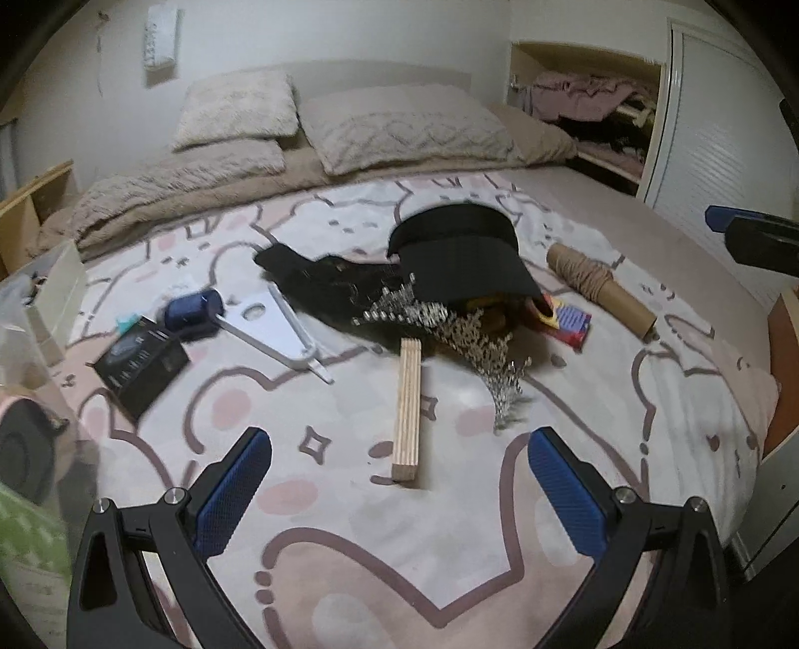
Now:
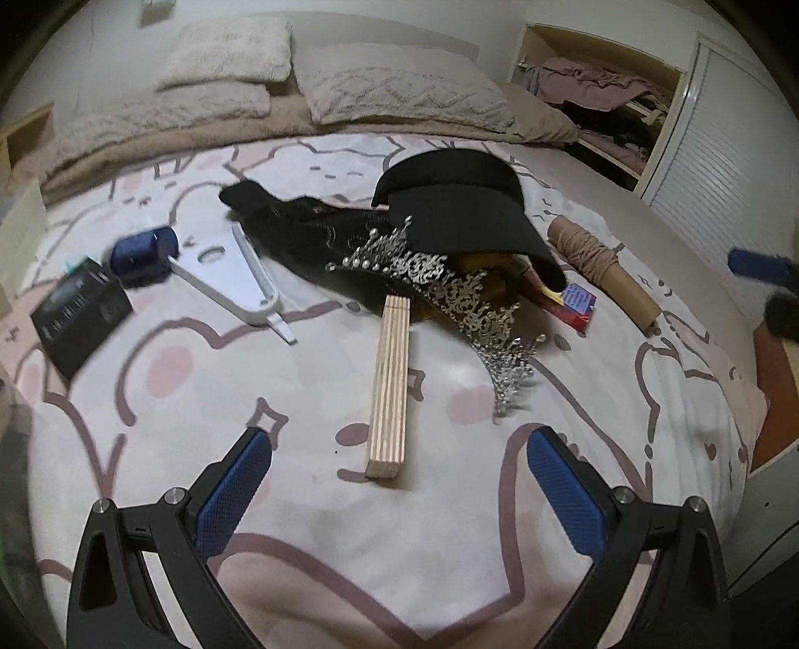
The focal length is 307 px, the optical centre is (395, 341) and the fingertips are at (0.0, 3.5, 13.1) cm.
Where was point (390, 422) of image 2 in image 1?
[407, 436]
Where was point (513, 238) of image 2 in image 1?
[504, 281]
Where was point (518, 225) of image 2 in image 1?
[509, 268]
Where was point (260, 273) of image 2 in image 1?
[298, 326]
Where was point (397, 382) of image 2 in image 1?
[411, 405]
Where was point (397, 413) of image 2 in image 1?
[412, 428]
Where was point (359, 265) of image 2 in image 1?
[377, 317]
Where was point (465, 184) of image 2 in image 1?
[461, 236]
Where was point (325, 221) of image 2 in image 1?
[348, 279]
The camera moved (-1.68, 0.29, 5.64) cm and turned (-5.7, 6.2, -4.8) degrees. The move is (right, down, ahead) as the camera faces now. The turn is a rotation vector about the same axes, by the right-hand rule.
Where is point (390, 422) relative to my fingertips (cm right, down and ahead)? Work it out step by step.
Same point in image 1: (407, 436)
Lens distortion: small
Corrected for the turn = (407, 436) rotated by (5.7, -6.2, 4.8) degrees = (367, 403)
Parallax in x = 367 - 390 = -23 px
Pixels from centre = 367 - 395 = -28 px
Depth = (focal length × move right - pixels from centre × move ahead) / parallax = (307 × (-1.68) - (-28) × 5.64) / (-23) = (-515.76 - (-157.92)) / (-23) = -357.84 / (-23) = 15.6 cm
Right of the camera = (x - centre x) × depth / focal length = (390 - 395) × 15.6 / 307 = -0.3 cm
Down from the camera = (y - centre y) × depth / focal length = (422 - 341) × 15.6 / 307 = 4.1 cm
Offset = (right, down, depth) - fingertips = (-0.3, 4.1, 15.6) - (0.0, 3.5, 13.1) = (-0.3, 0.6, 2.5) cm
Between the fingers? no
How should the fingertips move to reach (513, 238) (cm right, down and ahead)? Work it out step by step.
Same point in image 1: (504, 281)
Lens distortion: too large to triangulate
Depth by eye ≈ 19.8 cm
Right of the camera ≈ 8.3 cm
Down from the camera ≈ -7.3 cm
Offset = (right, down, depth) - fingertips = (8.3, -7.3, 19.8) - (0.0, 3.5, 13.1) = (8.3, -10.8, 6.7) cm
Between the fingers? no
